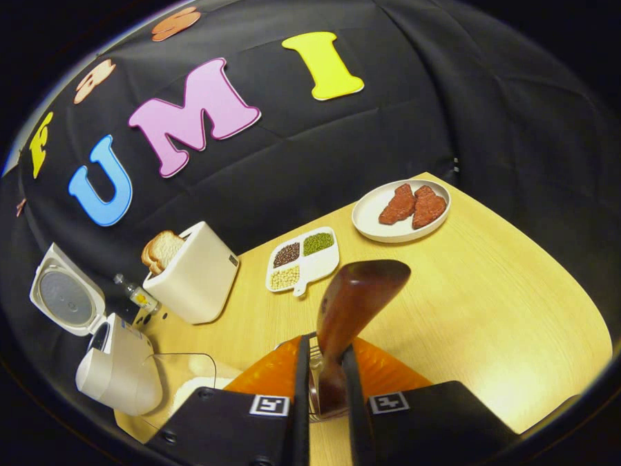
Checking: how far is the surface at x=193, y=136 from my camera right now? 0.502 m
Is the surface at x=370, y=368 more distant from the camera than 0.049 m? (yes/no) yes
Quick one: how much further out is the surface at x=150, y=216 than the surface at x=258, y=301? 0.209 m
